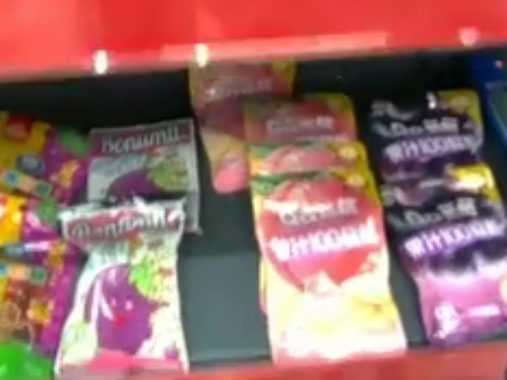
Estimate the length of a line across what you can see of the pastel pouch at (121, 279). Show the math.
True span ≈ 14.1 cm
Edge pixels: (121, 205), (121, 376)
Apparent span = 376 - 205 = 171 px
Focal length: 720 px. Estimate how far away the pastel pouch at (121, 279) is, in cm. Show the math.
Depth = focal length * true span / apparent span = 720 * 14.1 / 171 = 59.4 cm
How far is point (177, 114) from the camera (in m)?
0.752
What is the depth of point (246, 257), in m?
0.642
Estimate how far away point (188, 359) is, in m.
0.584
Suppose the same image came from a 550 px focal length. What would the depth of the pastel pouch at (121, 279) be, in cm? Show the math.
Depth = focal length * true span / apparent span = 550 * 14.1 / 171 = 45.4 cm
